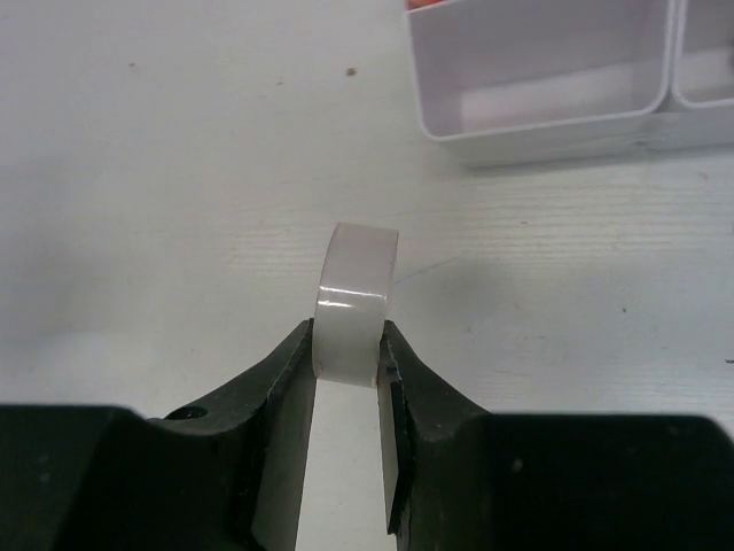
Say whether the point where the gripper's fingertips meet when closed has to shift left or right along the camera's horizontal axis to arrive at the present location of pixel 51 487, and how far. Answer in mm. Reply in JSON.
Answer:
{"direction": "left", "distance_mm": 16}

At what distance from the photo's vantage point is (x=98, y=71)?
1.278ft

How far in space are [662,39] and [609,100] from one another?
0.074m

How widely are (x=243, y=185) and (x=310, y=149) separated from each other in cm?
6.0

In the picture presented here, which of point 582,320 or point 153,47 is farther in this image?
point 153,47

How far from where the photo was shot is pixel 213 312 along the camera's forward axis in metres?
0.346

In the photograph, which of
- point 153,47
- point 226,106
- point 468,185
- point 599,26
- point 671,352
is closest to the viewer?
point 599,26

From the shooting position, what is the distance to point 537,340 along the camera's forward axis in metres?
0.251

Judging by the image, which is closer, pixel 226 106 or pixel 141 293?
pixel 226 106

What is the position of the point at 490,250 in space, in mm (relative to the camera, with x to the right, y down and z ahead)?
(71, -18, 260)

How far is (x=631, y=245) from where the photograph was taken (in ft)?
0.757

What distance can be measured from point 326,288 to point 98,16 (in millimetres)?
408

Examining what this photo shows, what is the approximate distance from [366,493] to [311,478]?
43mm

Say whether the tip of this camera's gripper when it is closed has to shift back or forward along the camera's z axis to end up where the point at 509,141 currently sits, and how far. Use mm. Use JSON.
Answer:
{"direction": "forward", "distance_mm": 52}

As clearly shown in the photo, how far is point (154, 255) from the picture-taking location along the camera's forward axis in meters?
0.370

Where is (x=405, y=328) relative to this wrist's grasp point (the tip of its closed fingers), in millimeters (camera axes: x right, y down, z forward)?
(30, 13, 134)

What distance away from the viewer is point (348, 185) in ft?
0.969

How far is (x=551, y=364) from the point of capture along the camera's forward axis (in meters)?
0.249

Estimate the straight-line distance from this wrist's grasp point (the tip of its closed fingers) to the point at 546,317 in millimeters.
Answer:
145

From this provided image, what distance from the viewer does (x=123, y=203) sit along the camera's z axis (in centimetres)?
38.2

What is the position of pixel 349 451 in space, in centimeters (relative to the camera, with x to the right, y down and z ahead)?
(-1.2, 11.4, 30.2)

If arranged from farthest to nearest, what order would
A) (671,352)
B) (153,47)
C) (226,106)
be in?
1. (153,47)
2. (226,106)
3. (671,352)

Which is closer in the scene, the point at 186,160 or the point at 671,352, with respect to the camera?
the point at 671,352

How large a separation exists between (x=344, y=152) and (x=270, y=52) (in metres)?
0.096

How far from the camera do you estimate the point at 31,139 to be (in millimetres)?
432

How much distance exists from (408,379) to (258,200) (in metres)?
0.259

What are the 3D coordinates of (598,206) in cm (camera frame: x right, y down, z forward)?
(12.2, -4.0, 23.6)
